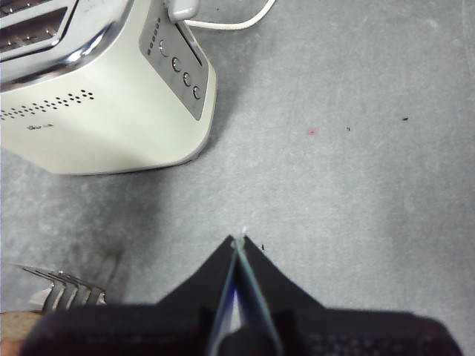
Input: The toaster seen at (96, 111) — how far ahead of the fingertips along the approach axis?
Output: around 6.8 inches
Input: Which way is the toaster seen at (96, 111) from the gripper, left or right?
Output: left
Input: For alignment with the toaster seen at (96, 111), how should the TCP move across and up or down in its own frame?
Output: 4.9 inches to the left; 0.8 inches up
